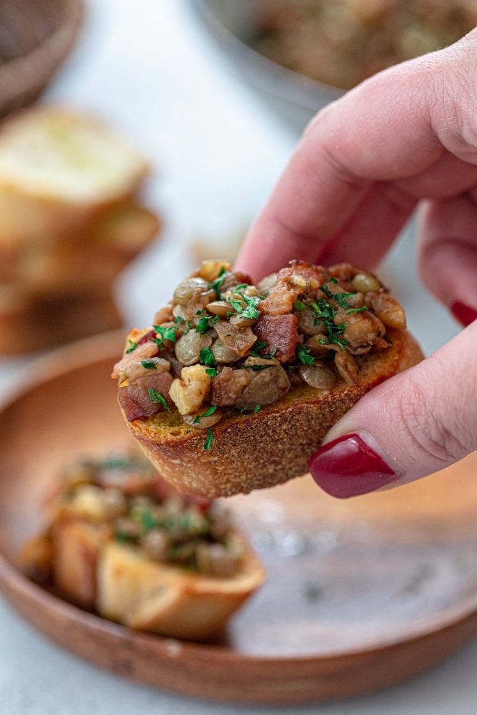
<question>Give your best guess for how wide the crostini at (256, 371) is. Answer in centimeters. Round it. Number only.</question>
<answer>5</answer>
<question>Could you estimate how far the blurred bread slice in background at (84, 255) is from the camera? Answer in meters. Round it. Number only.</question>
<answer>0.46</answer>
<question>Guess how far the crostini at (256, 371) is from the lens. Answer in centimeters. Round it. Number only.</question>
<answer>28</answer>
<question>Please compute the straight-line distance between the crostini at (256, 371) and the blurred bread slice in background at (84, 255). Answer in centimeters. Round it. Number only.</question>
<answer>19</answer>
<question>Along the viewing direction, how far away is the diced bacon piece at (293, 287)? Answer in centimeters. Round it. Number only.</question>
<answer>28</answer>
